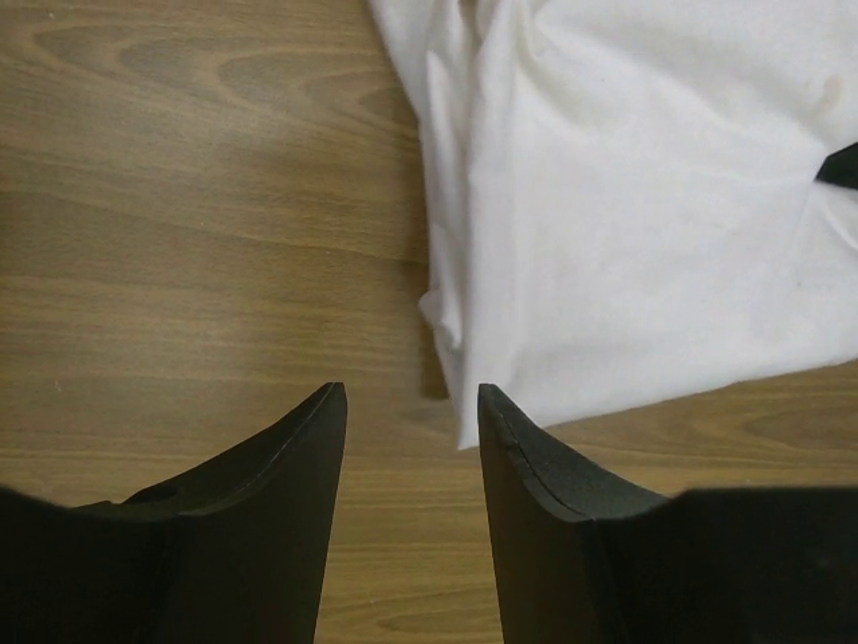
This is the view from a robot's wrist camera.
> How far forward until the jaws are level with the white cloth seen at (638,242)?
103 mm
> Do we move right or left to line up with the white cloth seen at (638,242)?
Right
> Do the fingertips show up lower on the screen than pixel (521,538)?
No
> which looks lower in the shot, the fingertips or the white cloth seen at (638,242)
The fingertips
